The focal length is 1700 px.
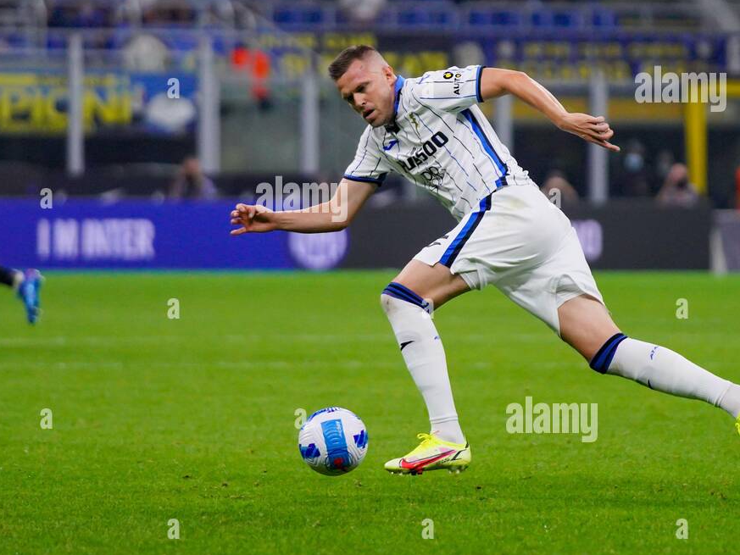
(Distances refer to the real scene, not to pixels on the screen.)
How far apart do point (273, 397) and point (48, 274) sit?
12.8 meters

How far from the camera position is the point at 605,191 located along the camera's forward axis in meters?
29.5

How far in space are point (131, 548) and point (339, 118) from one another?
2206cm

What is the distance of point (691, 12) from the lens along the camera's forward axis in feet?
105

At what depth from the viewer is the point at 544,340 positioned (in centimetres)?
1438

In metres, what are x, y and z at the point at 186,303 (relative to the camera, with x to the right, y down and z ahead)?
(-1.92, 0.28, 17.73)

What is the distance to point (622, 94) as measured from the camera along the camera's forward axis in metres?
31.3

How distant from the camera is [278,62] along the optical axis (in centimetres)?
2703

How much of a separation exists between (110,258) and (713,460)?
53.2 ft

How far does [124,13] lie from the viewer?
27458 millimetres

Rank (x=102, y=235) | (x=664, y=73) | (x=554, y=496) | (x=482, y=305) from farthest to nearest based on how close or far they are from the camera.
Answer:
(x=664, y=73)
(x=102, y=235)
(x=482, y=305)
(x=554, y=496)

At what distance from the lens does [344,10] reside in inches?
1163

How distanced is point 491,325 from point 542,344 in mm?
1857

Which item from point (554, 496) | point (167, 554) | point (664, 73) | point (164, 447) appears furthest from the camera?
point (664, 73)

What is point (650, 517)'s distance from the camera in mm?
6540

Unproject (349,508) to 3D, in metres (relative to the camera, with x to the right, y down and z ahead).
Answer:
(-0.08, 0.91, 6.71)

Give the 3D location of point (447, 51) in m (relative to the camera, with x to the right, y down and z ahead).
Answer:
(1.33, -3.85, 28.84)

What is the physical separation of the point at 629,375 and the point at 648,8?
24.7 meters

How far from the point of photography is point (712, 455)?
26.7ft

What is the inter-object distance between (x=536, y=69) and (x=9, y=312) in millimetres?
14676

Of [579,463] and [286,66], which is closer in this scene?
[579,463]

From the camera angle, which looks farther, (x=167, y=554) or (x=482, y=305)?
(x=482, y=305)
